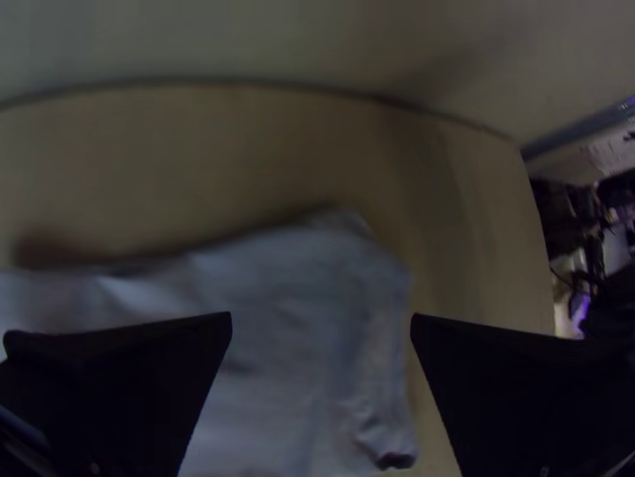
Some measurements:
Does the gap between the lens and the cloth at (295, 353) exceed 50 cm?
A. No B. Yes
A.
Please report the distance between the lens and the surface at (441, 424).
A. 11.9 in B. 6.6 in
A.
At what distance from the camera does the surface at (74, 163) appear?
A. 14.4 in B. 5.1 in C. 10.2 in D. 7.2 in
D.
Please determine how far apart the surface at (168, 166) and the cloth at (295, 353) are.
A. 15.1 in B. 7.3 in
B.
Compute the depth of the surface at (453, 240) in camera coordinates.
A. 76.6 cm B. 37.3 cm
B.
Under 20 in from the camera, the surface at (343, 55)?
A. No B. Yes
B.
